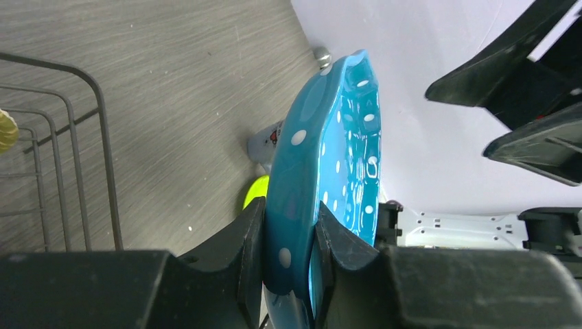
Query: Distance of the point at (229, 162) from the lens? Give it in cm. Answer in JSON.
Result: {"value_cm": 44.9}
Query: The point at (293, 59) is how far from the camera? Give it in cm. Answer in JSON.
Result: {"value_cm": 64.6}
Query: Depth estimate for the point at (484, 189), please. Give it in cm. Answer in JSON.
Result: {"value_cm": 77.1}
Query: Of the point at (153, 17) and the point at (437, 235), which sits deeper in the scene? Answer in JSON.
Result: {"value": "point at (437, 235)"}
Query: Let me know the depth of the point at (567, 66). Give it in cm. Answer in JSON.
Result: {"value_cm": 22.7}
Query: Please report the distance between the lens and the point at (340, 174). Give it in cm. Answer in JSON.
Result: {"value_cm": 20.6}
